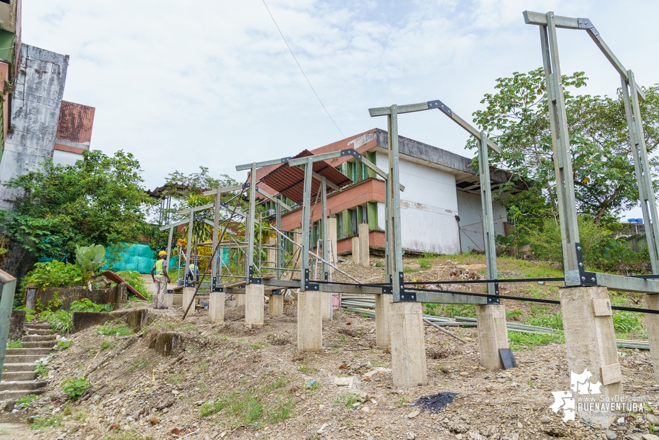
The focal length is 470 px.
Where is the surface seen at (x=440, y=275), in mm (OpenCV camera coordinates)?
(3237, 1596, 13594)

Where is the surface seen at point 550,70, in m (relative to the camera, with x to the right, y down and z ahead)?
(2.03, -1.37, 4.31)

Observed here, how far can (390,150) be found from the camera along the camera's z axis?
5598 mm

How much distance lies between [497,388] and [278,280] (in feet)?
17.8

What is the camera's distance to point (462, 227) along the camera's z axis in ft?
71.4

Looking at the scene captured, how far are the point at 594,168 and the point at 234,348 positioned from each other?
14951 mm

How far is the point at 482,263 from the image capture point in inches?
627

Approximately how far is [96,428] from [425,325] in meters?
5.55

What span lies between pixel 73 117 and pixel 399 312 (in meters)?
23.7

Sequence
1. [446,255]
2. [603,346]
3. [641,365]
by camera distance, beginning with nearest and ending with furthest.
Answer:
[603,346], [641,365], [446,255]

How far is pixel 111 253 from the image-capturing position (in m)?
17.8

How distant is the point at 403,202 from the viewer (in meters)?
18.3

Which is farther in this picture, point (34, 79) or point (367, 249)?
point (34, 79)

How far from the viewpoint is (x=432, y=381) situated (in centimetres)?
532

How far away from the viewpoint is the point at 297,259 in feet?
39.4

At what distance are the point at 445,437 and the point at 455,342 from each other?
380 cm

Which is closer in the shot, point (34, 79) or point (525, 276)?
point (525, 276)

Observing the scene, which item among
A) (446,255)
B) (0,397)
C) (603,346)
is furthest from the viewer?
(446,255)

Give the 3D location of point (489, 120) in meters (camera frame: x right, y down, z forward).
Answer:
(6.67, -4.16, 19.55)

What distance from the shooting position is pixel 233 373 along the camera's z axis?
6.71m

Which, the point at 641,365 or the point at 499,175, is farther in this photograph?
the point at 499,175

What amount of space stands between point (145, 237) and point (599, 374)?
23990mm

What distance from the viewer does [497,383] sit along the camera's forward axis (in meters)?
4.99
